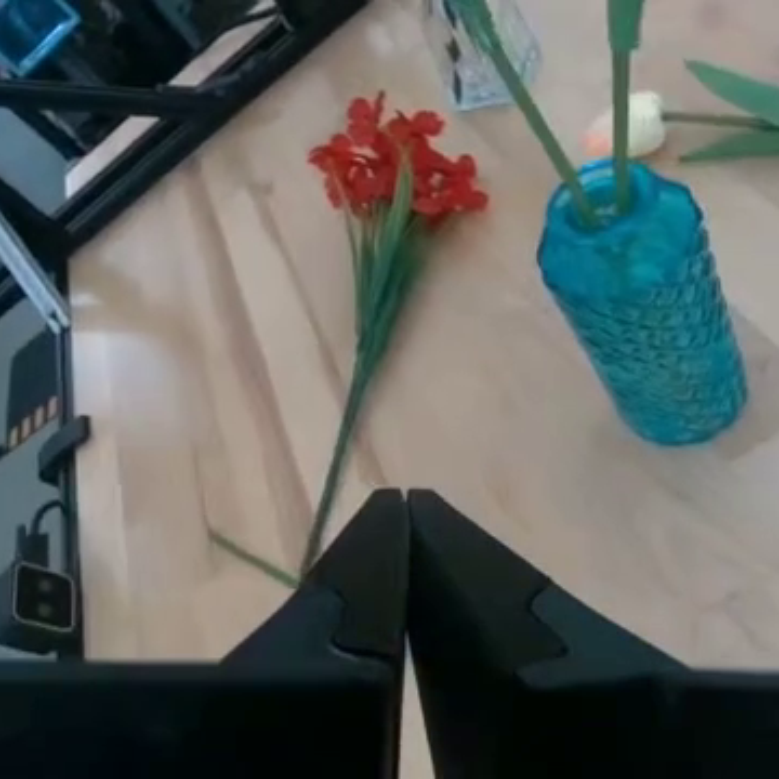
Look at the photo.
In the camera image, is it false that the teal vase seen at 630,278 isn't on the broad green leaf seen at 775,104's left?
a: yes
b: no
a
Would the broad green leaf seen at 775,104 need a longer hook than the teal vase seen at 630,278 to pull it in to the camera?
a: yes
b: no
a
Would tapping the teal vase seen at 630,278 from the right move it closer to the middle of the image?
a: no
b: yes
b
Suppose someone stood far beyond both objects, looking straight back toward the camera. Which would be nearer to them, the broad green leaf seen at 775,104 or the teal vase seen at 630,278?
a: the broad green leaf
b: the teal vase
a
